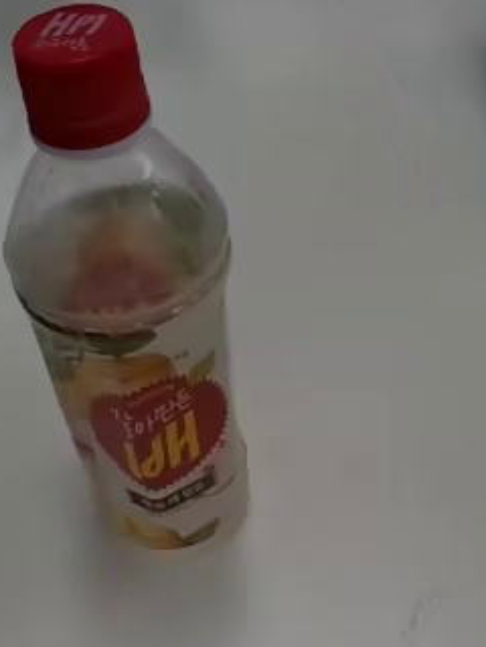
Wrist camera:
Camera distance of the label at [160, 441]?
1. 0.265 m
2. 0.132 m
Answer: 1
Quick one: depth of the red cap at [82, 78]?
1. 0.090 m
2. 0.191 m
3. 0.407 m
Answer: 2
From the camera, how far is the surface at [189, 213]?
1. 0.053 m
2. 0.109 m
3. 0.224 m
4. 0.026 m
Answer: 3
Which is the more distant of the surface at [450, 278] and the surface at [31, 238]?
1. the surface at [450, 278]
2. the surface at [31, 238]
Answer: 1
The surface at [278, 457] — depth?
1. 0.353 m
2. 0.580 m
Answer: 1
